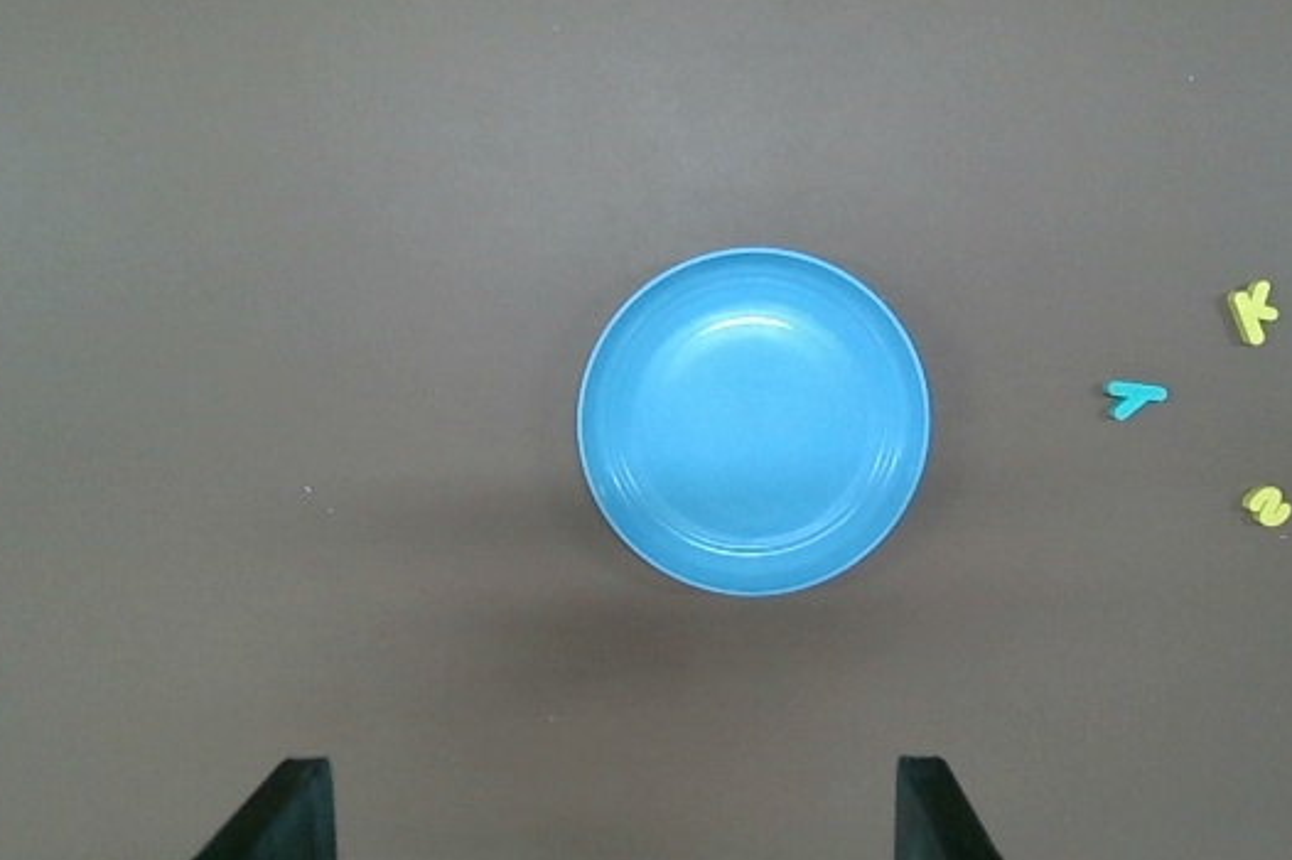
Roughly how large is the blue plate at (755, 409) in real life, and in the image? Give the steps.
Physical size ≈ 19.7 cm
Edges: (578, 421), (929, 421)
Size in pixels = 929 - 578 = 351 px
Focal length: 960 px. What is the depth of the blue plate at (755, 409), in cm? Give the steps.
Distance = focal length × physical size / size in pixels = 960 × 19.7 / 351 = 53.9 cm
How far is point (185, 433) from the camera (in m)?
0.562
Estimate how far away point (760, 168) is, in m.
0.542
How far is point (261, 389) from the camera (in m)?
0.558
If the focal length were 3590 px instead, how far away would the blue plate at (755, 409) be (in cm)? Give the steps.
Distance = focal length × physical size / size in pixels = 3590 × 19.7 / 351 = 201.5 cm
